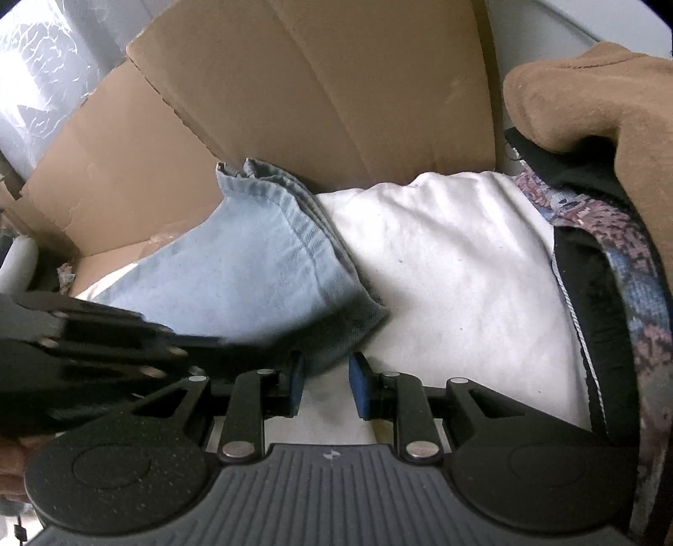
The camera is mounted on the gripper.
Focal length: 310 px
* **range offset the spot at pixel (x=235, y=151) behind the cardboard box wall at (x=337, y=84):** 7 cm
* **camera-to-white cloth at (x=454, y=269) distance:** 17 cm
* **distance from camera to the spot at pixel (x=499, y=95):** 17 cm
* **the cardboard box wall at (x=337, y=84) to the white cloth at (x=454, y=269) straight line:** 15 cm
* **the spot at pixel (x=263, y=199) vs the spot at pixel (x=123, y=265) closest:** the spot at pixel (x=263, y=199)
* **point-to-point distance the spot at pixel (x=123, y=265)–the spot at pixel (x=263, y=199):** 31 cm
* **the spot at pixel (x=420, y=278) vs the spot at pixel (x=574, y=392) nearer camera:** the spot at pixel (x=574, y=392)
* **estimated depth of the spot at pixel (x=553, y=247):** 16 cm
